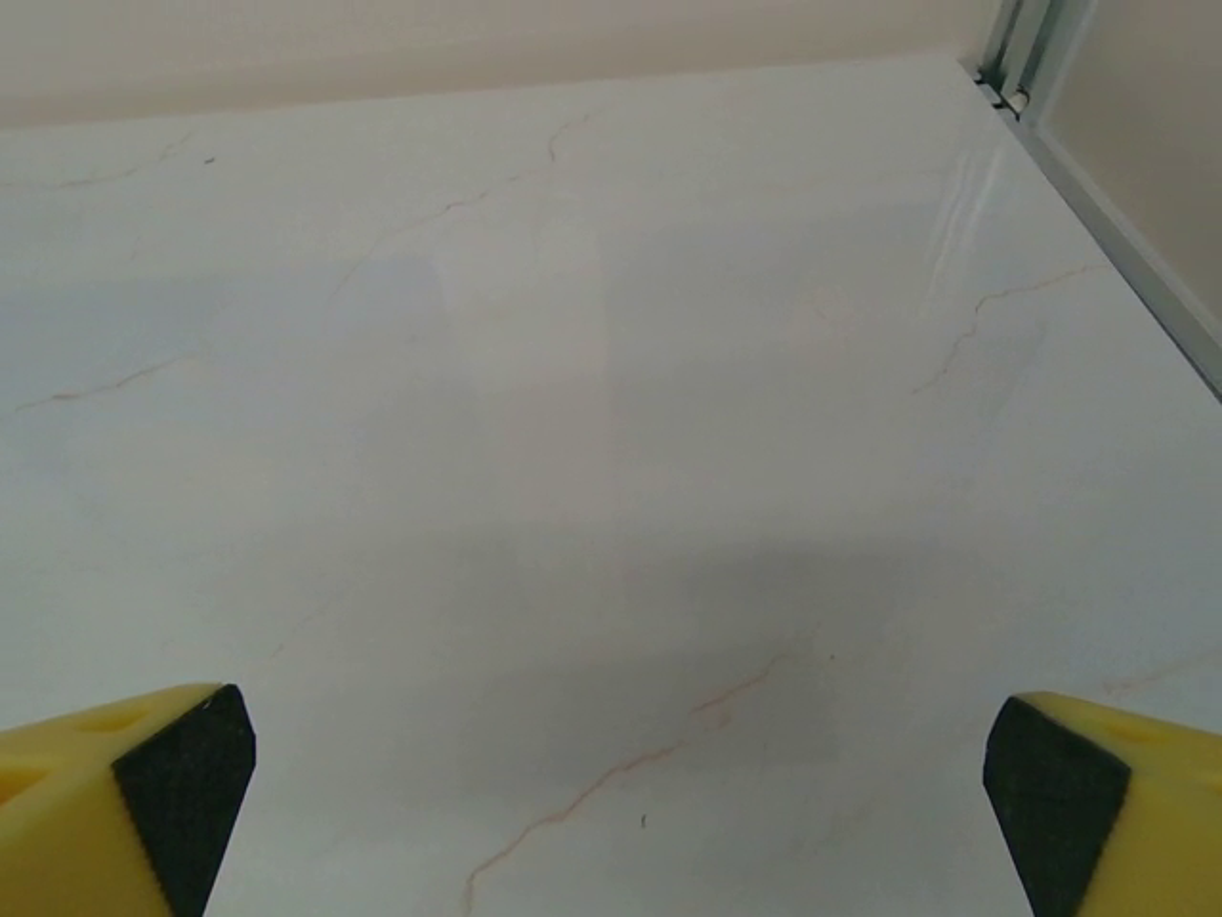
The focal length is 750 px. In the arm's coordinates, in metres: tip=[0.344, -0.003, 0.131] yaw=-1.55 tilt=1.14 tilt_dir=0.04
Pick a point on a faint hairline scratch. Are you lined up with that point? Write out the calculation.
Faint hairline scratch: pixel (1016, 291)
Going straight down, the gripper lands at: (632, 890)
Offset right in the picture ≈ 0.166 m
Offset up in the picture ≈ 0.224 m
Picture right, in the arm's axes = (cos(yaw), sin(yaw)) = (cos(-1.55), sin(-1.55)) = (0.021, -1.000)
Picture up, in the arm's axes = (-sin(yaw), cos(yaw)) = (1.000, 0.021)
Move = offset right × picture right + offset up × picture up = 0.166 × (0.021, -1.000) + 0.224 × (1.000, 0.021) = (0.227, -0.161) m
Goal = tip + move = (0.344, -0.003) + (0.227, -0.161) = (0.571, -0.164) m
Distance to move = √(0.227² + (-0.161)²) = 0.278 m
Lined up (within 0.02 m)? 0.278 ≥ 0.02, so no
